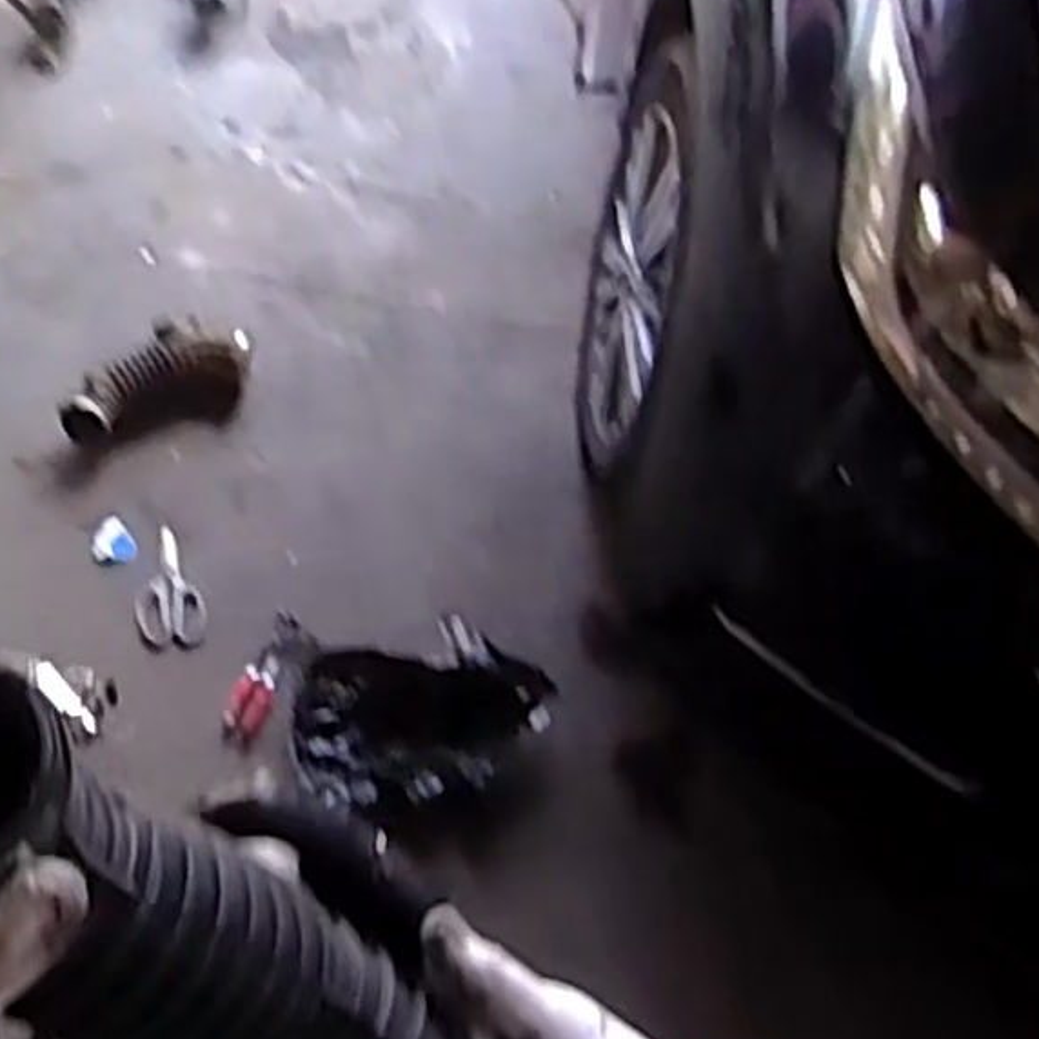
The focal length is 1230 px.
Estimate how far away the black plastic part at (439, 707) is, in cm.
173.4
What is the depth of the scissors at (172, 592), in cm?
183.9
